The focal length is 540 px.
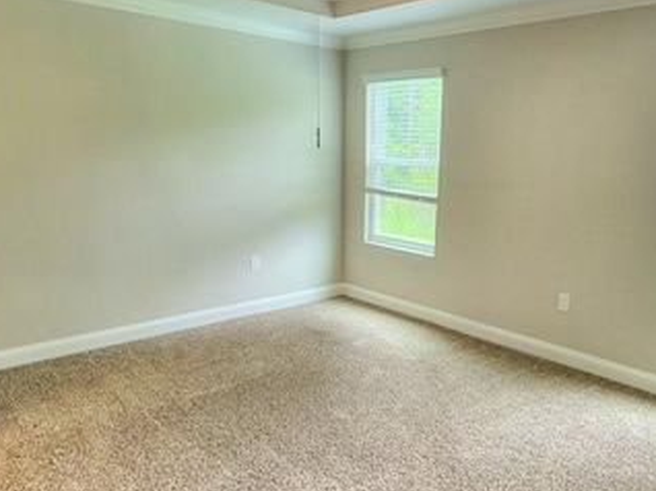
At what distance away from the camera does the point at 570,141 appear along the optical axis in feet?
10.7

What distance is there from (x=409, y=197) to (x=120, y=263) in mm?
2236

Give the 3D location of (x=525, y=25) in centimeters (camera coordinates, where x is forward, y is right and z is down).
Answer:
(343, 131, -143)

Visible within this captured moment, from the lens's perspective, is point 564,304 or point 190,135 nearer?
point 564,304

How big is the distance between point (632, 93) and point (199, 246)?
3.20m

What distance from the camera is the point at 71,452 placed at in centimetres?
263

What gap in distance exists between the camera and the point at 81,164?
3786 millimetres

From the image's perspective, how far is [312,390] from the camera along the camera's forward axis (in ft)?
10.4

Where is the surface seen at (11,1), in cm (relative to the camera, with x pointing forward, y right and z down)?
(343, -175, -138)

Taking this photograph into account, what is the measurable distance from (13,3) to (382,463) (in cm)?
328

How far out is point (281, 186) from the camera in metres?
4.69

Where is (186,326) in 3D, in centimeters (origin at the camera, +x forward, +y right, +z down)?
(434, -106, 65)

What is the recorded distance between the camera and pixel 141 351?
3.88 meters

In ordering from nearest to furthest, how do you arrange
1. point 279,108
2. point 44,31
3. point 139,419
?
point 139,419 → point 44,31 → point 279,108

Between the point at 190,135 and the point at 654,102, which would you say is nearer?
the point at 654,102

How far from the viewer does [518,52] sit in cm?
349

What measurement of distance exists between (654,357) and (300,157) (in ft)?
10.4

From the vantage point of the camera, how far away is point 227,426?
281 centimetres

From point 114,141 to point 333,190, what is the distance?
73.6 inches

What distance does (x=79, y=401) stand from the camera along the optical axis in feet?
10.3

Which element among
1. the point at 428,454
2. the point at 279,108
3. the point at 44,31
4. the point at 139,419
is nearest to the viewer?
the point at 428,454

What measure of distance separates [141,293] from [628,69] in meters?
3.57

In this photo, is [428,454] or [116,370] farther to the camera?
[116,370]
